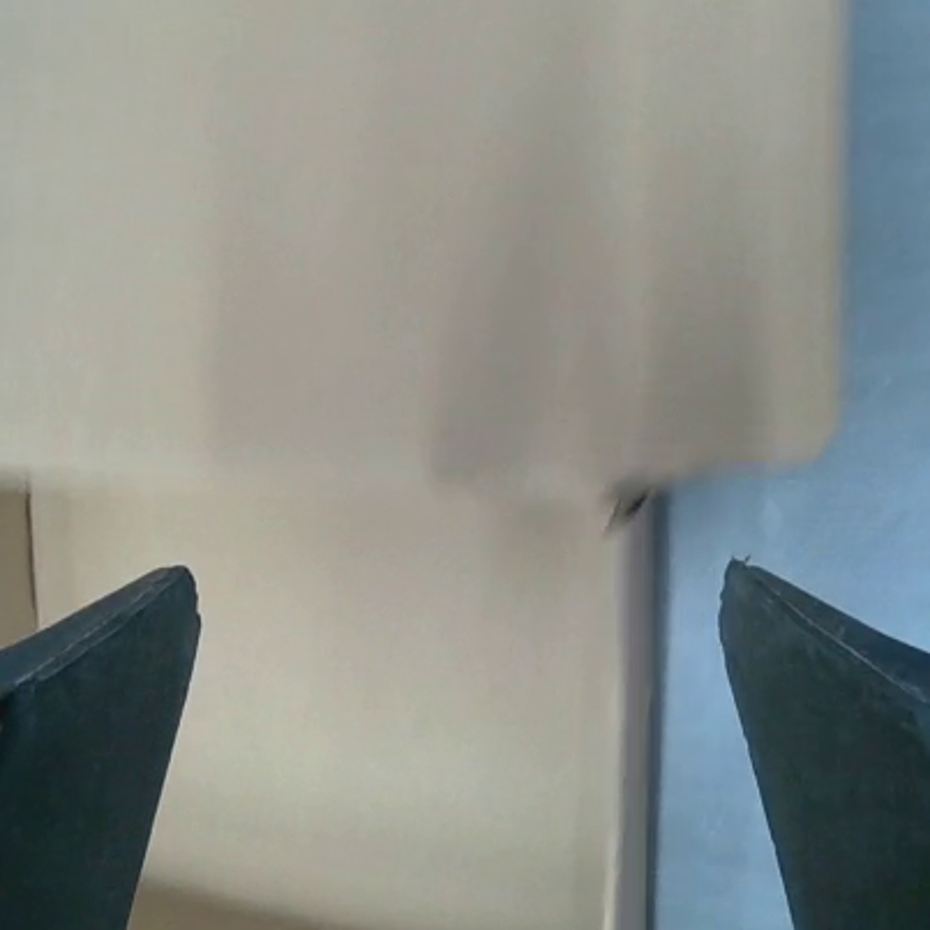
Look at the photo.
Relative to the gripper, is the box at [407, 808] on the left? True or false?
=> true
Advance the TCP 0.066 m along its approach direction: would it remain short of the box at [407, 808]? True or false?
=> false
